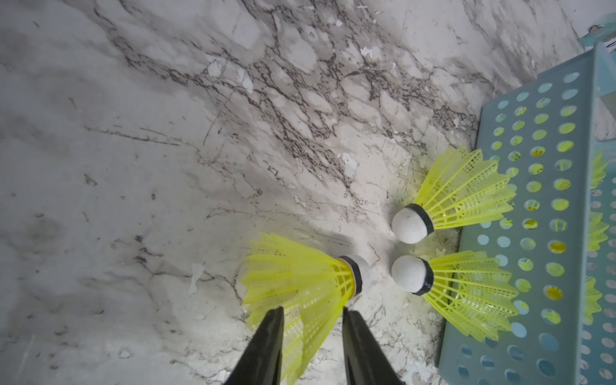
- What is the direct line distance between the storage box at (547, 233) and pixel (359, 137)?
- 6.0 inches
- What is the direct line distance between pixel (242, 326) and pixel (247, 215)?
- 2.4 inches
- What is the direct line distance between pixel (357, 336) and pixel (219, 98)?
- 5.3 inches
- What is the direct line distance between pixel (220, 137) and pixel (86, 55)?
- 2.7 inches
